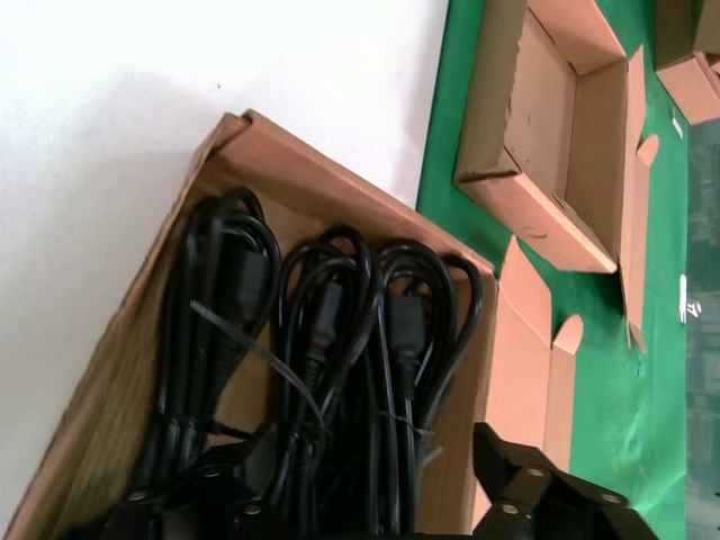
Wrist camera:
How far is the spot at pixel column 538, row 29 from me, looking through this camera? Tell me briefly.
=> Depth: 44.6 cm.
Depth of the spot at pixel column 228, row 334 from the viewer? Answer in a sentence.
=> It's about 18.9 cm away.
Tell me the distance from the viewpoint to the spot at pixel column 368, row 488. Answer in a sentence.
=> I'd say 20.8 cm.
